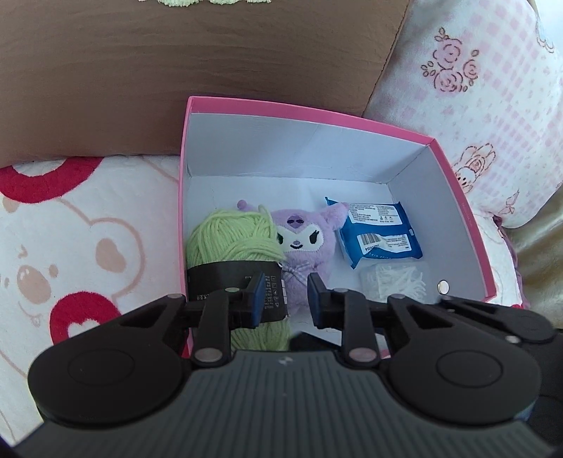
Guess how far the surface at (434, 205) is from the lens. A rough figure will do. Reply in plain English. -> Estimated at 29 centimetres.
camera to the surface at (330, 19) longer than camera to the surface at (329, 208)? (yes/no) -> No.
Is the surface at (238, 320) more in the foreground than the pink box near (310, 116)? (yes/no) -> Yes.
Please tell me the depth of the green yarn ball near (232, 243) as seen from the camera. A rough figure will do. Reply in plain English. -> That's 17 centimetres.
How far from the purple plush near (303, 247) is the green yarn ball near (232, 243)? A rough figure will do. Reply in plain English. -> They're about 8 centimetres apart.
